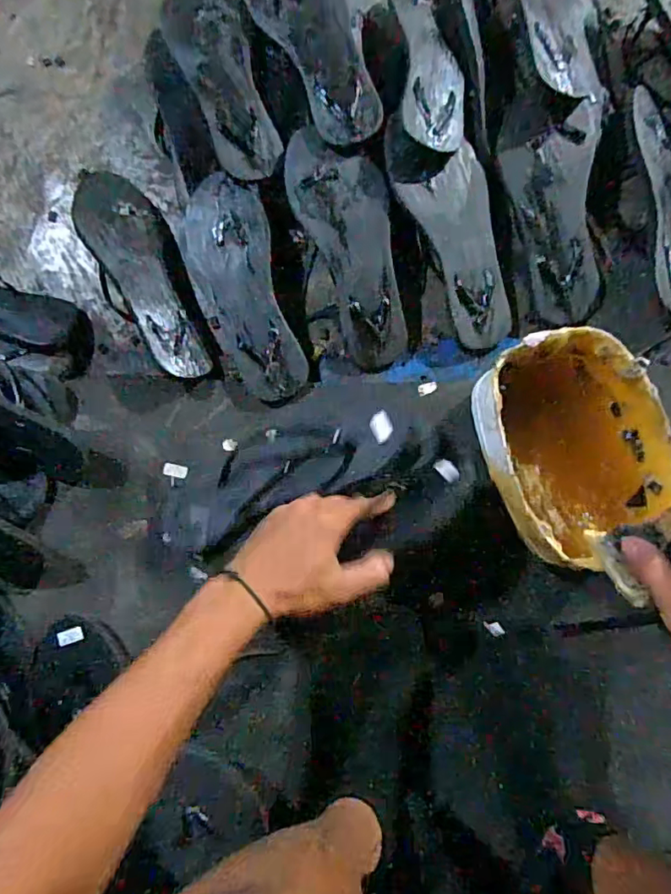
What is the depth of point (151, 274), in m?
0.550
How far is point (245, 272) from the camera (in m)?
0.546
